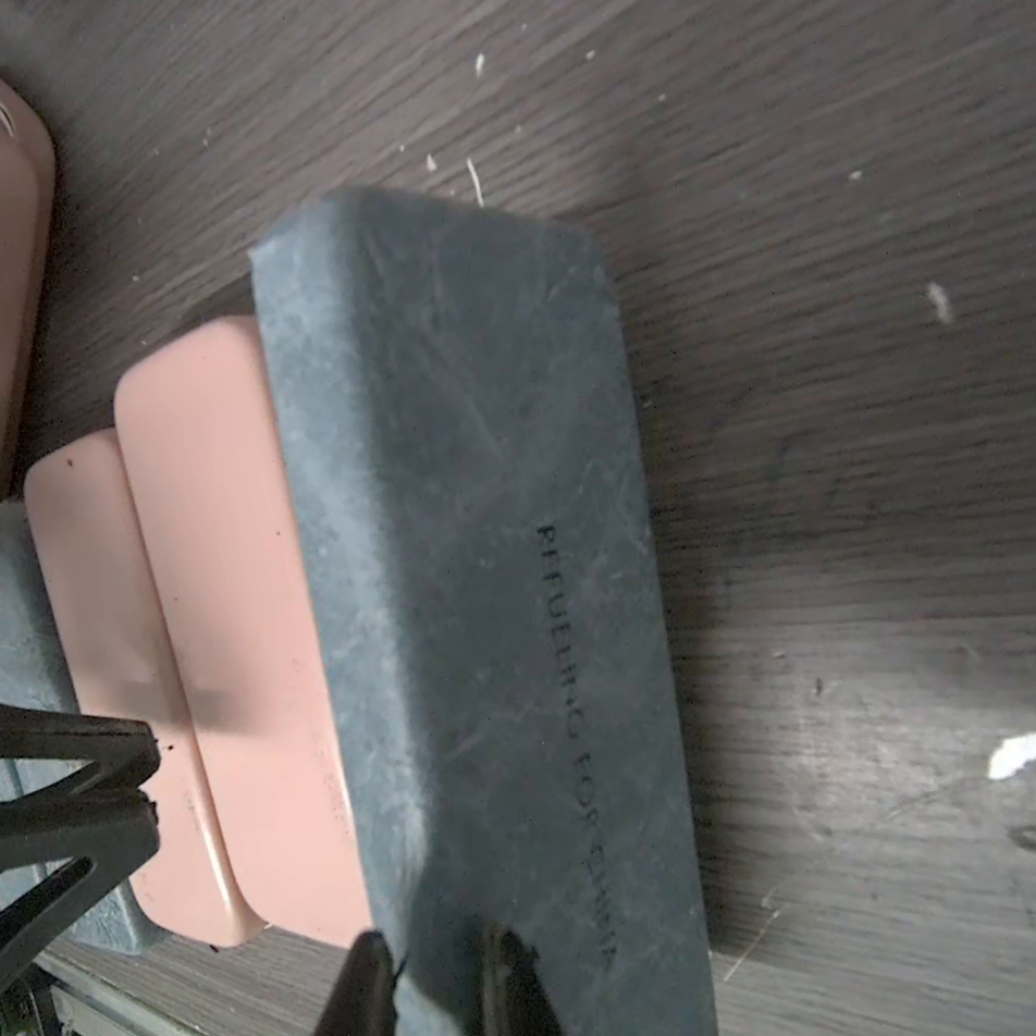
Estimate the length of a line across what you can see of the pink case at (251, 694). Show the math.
Actual size ≈ 16.2 cm
Edge pixels: (178, 339), (301, 933)
Apparent size = √((301 - 178)² + (933 - 339)²) = 607 px
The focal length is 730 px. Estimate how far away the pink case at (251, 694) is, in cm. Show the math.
Depth = focal length × actual size / apparent size = 730 × 16.2 / 607 = 19.5 cm
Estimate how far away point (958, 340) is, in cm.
11.9
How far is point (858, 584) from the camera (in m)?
0.135
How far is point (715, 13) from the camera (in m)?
0.130
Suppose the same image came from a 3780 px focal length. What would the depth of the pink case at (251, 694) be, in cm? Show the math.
Depth = focal length × actual size / apparent size = 3780 × 16.2 / 607 = 100.9 cm
